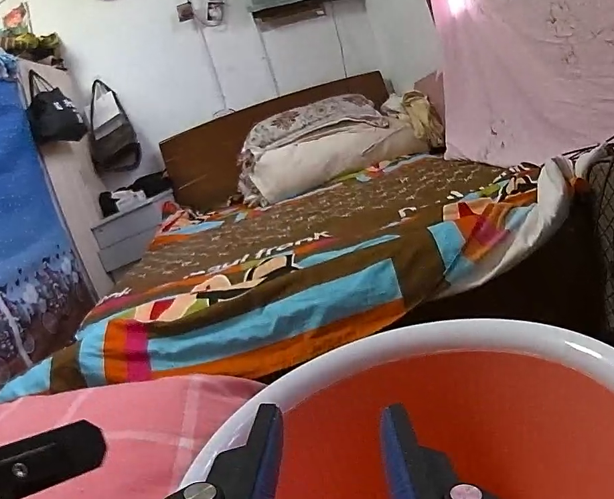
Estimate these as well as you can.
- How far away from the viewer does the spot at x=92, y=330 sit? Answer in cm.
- Roughly 61.0 centimetres.
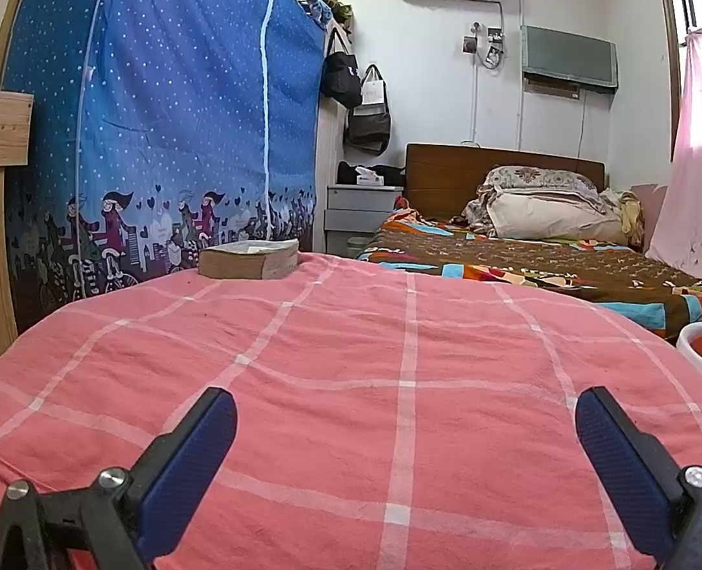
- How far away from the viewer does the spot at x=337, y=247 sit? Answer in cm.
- Roughly 236.7 centimetres.
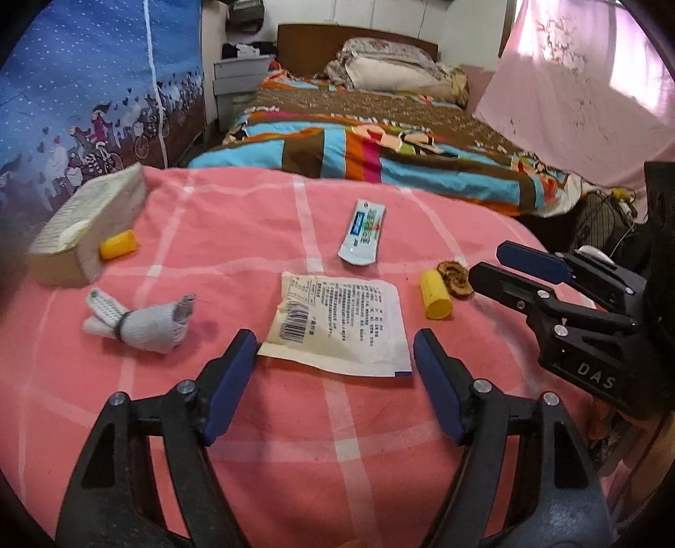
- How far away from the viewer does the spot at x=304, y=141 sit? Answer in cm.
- Roughly 42.8 centimetres.
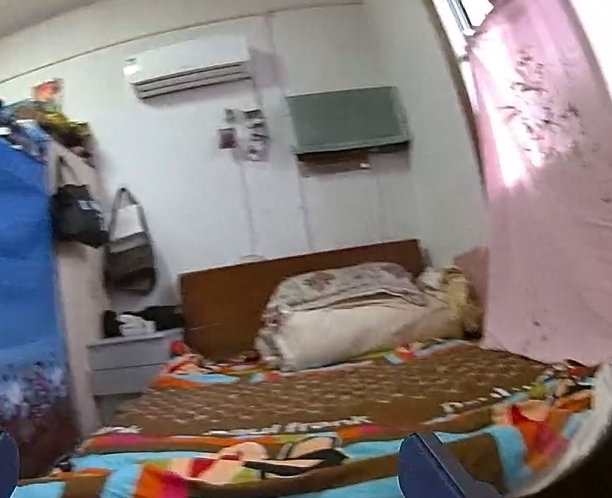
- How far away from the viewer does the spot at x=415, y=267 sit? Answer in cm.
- Roughly 259.2 centimetres.
